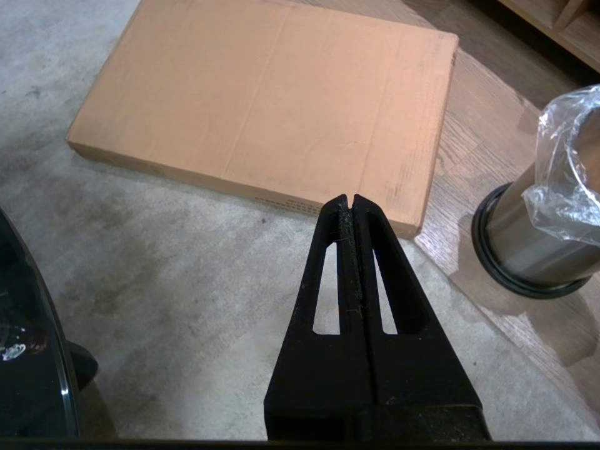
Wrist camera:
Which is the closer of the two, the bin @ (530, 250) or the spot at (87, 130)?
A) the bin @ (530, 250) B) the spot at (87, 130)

A

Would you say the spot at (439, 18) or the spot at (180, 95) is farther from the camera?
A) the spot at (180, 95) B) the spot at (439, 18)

B

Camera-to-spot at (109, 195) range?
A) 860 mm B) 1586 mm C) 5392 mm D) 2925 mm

A

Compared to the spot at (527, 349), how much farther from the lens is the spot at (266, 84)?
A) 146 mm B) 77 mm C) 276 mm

A

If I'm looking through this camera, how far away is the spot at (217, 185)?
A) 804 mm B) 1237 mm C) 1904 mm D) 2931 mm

A

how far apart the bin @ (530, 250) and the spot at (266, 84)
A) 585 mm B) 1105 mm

A

